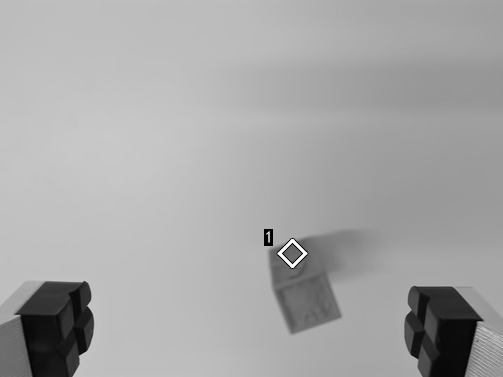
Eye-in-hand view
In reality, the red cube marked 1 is 0.05m wide.
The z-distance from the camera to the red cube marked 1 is 0.46m.
